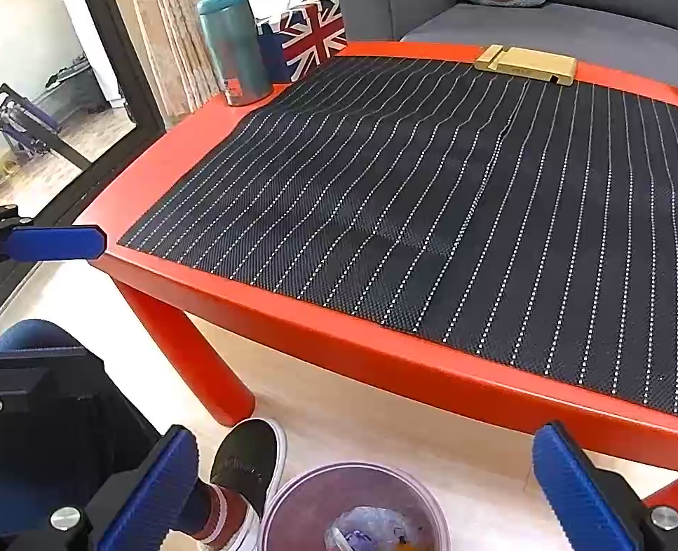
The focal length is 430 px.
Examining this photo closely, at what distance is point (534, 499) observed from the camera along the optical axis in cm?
54.8

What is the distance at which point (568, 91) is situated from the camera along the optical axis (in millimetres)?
431

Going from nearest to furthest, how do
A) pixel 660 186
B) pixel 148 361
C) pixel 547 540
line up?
pixel 660 186, pixel 547 540, pixel 148 361

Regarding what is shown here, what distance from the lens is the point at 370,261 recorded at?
29.1cm

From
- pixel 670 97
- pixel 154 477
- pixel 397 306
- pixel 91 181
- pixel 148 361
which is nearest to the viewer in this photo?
pixel 154 477

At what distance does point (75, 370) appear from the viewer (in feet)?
0.389

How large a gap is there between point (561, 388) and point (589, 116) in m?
0.332

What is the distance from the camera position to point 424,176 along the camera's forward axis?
350mm

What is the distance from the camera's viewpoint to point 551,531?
1.666ft

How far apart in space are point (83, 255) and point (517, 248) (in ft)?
0.878

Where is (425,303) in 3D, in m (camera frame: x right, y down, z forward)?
(0.052, 0.016, 0.257)

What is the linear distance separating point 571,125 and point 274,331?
34.9 centimetres

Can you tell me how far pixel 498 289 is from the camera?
0.840ft

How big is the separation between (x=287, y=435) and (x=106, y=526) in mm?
691

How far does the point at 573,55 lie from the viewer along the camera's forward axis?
0.603 m

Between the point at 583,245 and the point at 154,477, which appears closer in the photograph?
the point at 154,477

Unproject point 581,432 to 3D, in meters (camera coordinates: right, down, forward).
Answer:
(0.134, 0.085, 0.200)

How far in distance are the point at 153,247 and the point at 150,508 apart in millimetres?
317

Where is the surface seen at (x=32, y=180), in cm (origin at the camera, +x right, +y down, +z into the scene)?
(-165.7, -54.8, 186.9)

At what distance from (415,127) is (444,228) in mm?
145

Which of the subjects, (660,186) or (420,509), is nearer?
(660,186)

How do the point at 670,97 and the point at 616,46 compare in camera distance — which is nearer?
the point at 670,97

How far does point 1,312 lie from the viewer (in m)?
1.208
